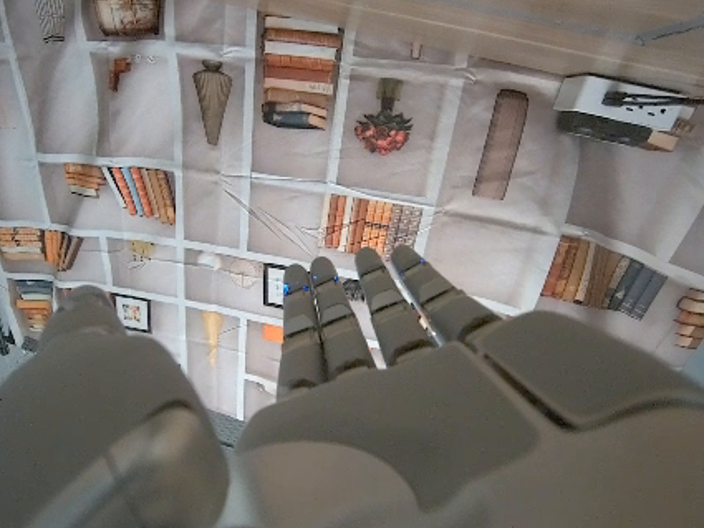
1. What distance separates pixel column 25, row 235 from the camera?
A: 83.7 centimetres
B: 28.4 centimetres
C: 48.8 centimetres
A
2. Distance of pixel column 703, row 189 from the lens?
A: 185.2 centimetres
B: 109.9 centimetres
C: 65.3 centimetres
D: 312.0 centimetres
C
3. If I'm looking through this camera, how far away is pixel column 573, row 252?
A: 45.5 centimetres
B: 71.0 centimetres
B
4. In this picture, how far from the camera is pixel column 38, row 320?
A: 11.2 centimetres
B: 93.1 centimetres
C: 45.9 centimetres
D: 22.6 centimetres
B
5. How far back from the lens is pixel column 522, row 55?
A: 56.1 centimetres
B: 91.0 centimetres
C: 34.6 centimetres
A
